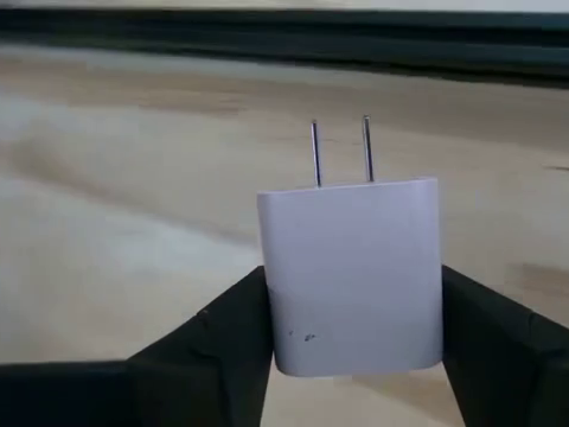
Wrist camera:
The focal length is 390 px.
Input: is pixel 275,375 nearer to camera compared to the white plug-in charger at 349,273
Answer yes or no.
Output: No.
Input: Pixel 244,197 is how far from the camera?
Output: 20.4 centimetres.
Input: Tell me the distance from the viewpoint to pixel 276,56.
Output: 19.8 centimetres.
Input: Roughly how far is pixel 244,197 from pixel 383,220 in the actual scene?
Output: 13.2 centimetres.
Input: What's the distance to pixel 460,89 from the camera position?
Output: 16.0 centimetres.
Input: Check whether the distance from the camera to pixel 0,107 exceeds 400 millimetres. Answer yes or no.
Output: No.
